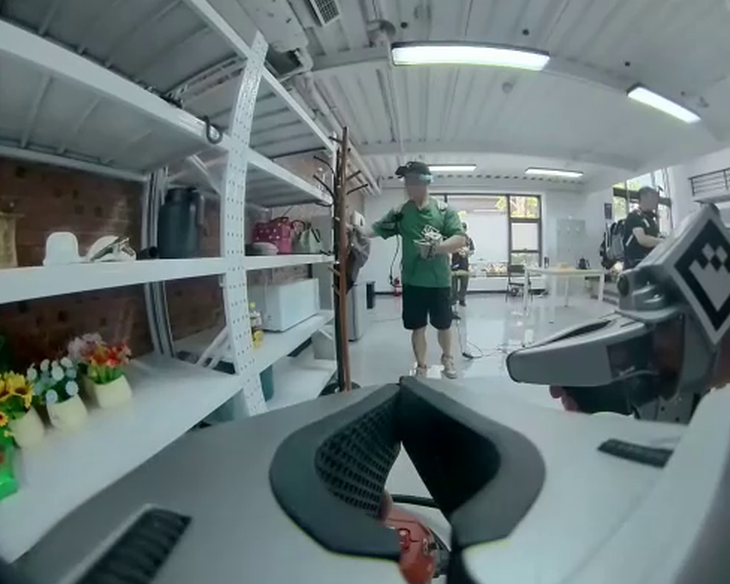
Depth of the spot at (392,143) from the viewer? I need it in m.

3.18 m

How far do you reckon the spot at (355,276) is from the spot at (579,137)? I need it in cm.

418 cm

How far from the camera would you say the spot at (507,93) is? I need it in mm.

1670 mm

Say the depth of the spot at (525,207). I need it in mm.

4117 mm

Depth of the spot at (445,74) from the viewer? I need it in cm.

158 cm

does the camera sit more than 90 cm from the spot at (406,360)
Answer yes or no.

yes

